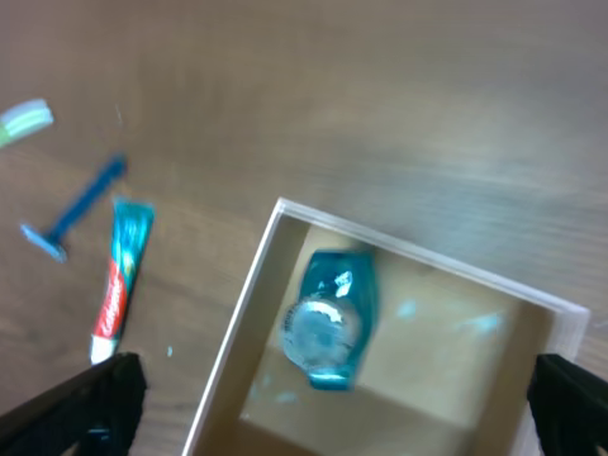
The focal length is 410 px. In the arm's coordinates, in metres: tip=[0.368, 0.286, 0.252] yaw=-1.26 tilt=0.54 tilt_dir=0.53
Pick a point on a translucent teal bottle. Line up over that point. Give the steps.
Translucent teal bottle: at (329, 321)
Going straight down, the gripper lands at: (356, 327)
Gap right in the picture ≈ -0.011 m
Gap up in the picture ≈ 0.002 m
Picture right, in the arm's axes = (cos(yaw), sin(yaw)) = (cos(-1.26), sin(-1.26)) = (0.306, -0.952)
Picture up, in the arm's axes = (-sin(yaw), cos(yaw)) = (0.952, 0.306)
Move = gap right × picture right + gap up × picture up = -0.011 × (0.306, -0.952) + 0.002 × (0.952, 0.306) = (-0.001, 0.011) m
New position = tip + move = (0.368, 0.286) + (-0.001, 0.011) = (0.367, 0.297) m
Length of the move = √((-0.001)² + 0.011²) = 0.011 m
Lined up before moving (within 0.02 m)? 0.011 < 0.02, so yes
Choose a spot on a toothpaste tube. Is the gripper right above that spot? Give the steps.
Toothpaste tube: at (133, 213)
Going straight down, the gripper lands at: (356, 327)
Gap right in the picture ≈ -0.214 m
Gap up in the picture ≈ 0.073 m
Picture right, in the arm's axes = (cos(yaw), sin(yaw)) = (cos(-1.26), sin(-1.26)) = (0.306, -0.952)
Picture up, in the arm's axes = (-sin(yaw), cos(yaw)) = (0.952, 0.306)
Move = gap right × picture right + gap up × picture up = -0.214 × (0.306, -0.952) + 0.073 × (0.952, 0.306) = (0.004, 0.226) m
New position = tip + move = (0.368, 0.286) + (0.004, 0.226) = (0.372, 0.512) m
Length of the move = √(0.004² + 0.226²) = 0.226 m
Lined up (within 0.02 m)? 0.226 ≥ 0.02, so no
